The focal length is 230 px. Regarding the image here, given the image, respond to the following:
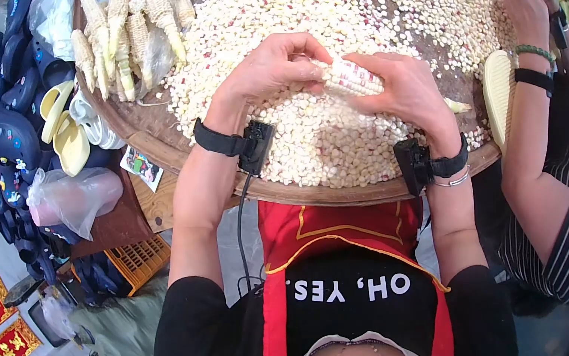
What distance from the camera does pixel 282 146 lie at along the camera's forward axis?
12.65 inches

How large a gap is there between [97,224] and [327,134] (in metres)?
0.652

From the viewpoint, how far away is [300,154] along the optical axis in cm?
31.9

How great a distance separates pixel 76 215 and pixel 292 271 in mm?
383

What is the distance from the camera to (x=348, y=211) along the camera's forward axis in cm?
40.7

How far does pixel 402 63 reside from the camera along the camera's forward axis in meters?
0.194

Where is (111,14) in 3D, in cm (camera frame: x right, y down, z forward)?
(-26.6, -25.4, 20.7)

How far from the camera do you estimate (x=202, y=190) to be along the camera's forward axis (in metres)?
0.264

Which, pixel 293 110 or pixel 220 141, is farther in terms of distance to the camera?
pixel 293 110

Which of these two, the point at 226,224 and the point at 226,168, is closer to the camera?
the point at 226,168

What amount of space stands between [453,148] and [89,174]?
61.1 centimetres

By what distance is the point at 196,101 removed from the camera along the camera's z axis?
1.092ft

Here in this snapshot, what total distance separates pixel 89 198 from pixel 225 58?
0.360 metres

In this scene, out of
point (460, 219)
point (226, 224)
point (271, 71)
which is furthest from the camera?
point (226, 224)

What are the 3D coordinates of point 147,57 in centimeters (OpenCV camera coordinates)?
(-22.2, -19.7, 28.6)

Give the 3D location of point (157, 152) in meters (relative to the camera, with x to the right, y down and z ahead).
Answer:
(-0.202, -0.040, 0.322)

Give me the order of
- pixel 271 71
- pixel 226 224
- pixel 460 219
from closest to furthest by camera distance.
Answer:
pixel 271 71 → pixel 460 219 → pixel 226 224

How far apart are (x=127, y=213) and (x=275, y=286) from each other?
0.433 meters

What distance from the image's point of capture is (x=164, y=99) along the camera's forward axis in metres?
0.355

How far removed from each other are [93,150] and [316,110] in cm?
49.6

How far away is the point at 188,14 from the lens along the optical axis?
11.73 inches

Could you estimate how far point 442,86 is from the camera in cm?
26.7

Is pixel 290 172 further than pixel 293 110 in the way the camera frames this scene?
Yes
